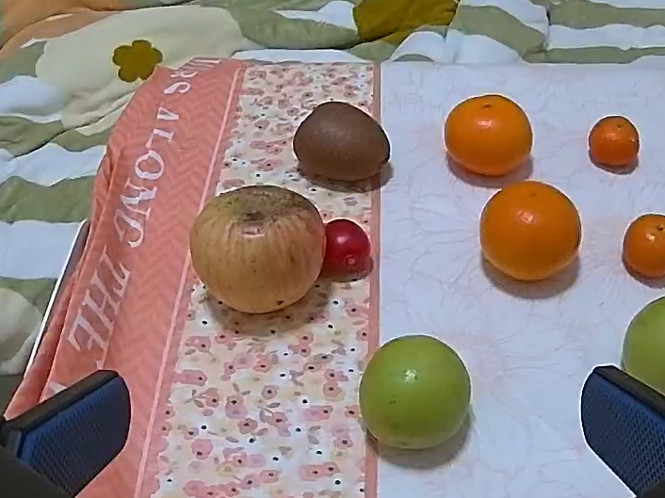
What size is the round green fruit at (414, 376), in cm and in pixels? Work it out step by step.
Actual size ~ 5.1 cm
Endpoints: (414, 335), (414, 448)
Size in the image = 448 - 335 = 113 px
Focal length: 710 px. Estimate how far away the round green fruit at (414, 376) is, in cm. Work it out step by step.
Depth = focal length * actual size / size in the image = 710 * 5.1 / 113 = 32.0 cm
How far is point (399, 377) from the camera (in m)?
0.303
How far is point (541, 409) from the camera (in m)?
0.335
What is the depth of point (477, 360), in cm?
35.9
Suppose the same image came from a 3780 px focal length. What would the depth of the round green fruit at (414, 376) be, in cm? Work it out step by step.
Depth = focal length * actual size / size in the image = 3780 * 5.1 / 113 = 170.6 cm
